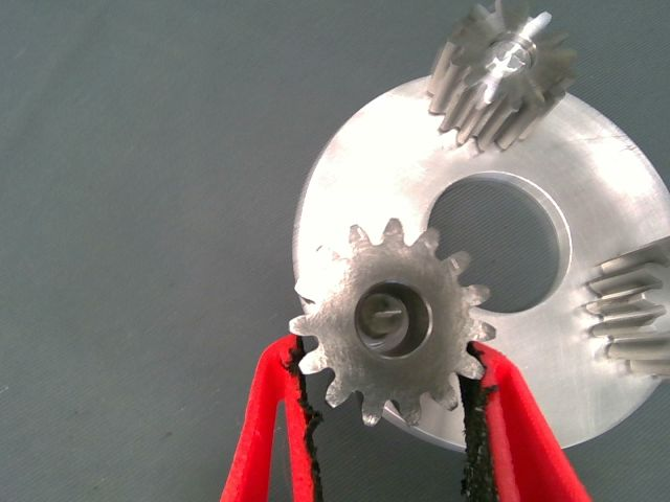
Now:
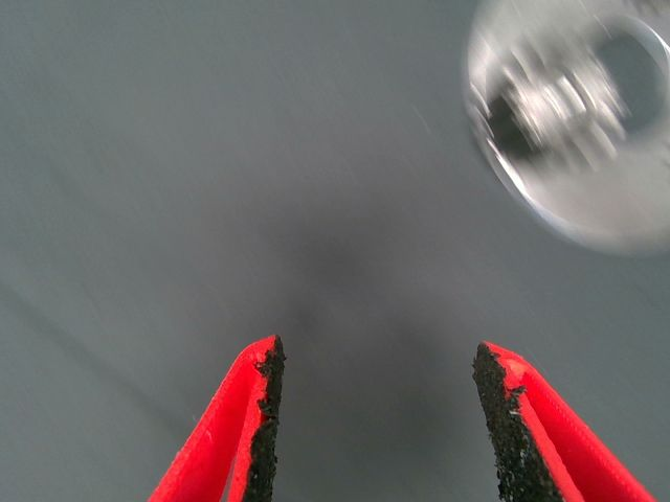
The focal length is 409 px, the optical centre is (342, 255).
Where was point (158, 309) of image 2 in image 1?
out of view
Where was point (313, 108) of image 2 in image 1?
[125, 464]
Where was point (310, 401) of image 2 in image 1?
out of view
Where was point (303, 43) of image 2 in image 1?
[93, 387]
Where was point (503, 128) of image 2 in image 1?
hidden
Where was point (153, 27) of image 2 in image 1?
out of view
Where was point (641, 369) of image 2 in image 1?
out of view
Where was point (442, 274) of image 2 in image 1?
out of view
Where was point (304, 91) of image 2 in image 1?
[108, 447]
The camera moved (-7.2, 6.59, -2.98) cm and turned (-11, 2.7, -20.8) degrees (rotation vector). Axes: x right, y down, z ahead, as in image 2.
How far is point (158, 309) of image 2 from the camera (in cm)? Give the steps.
Match in image 1: out of view, so can't triangulate
Depth ~ 14.1 cm
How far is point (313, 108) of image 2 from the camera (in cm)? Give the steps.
Match in image 1: (125, 464)
Lens distortion: small
Without the rotation = (125, 464) rotated by (11, -2.7, 20.8) degrees = (68, 290)
Shift in x = 68 - 313 = -245 px
Pixels from centre = 68 - 342 = -274 px
Depth = (focal length * move right - pixels from centre * move ahead) / shift = (409 * (-7.2) - (-274) * (-2.98)) / (-245) = (-2944.8 - 816.52) / (-245) = -3761.32 / (-245) = 15.4 cm
